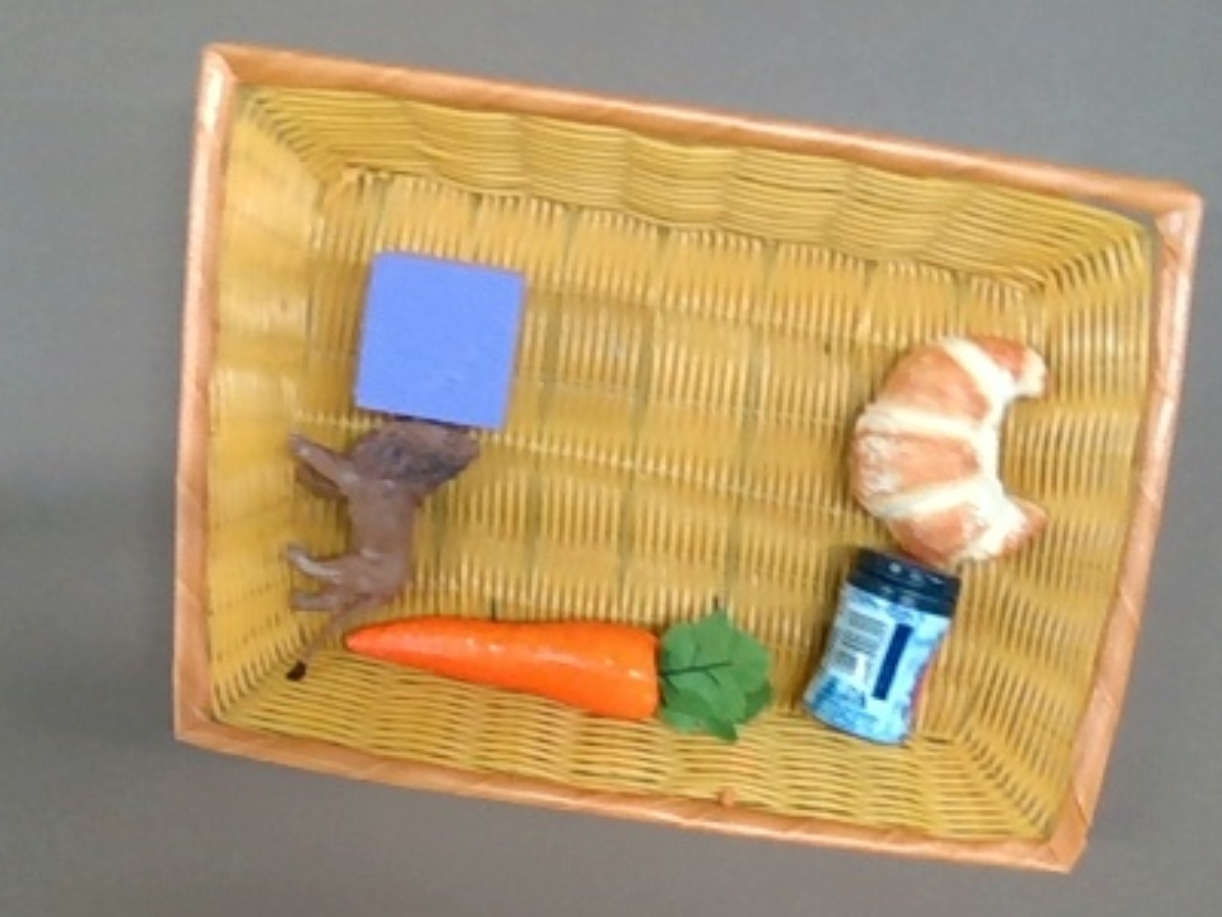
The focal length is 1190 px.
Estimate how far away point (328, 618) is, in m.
0.541
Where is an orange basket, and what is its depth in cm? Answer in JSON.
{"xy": [215, 432], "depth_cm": 48.0}
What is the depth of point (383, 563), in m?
0.521
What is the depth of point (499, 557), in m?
0.543
